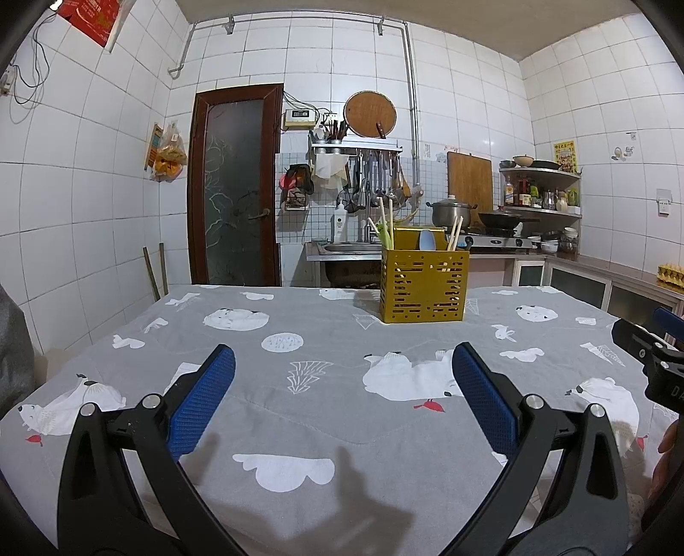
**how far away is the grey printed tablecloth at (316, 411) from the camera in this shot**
231 mm

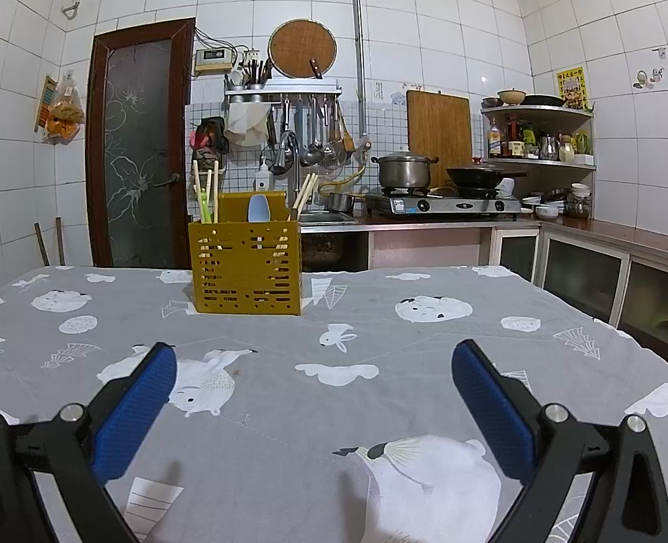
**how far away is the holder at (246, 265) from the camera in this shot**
441 mm

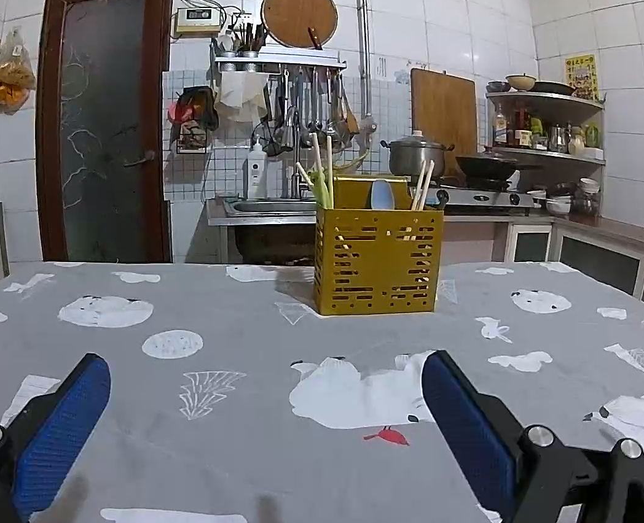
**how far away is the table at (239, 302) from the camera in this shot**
469 mm

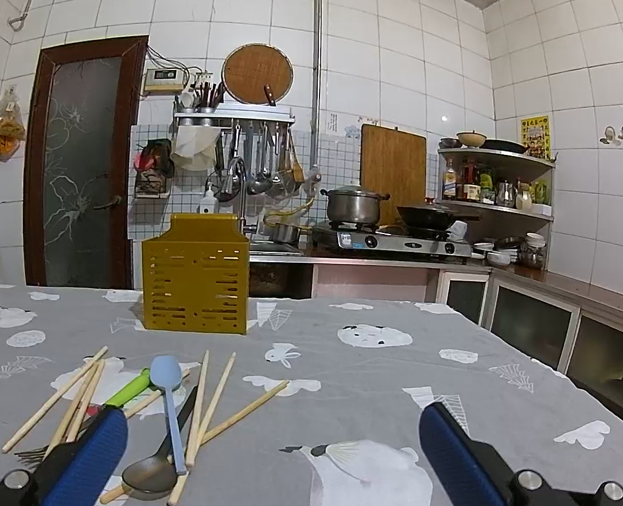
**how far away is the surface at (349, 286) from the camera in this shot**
1410 mm

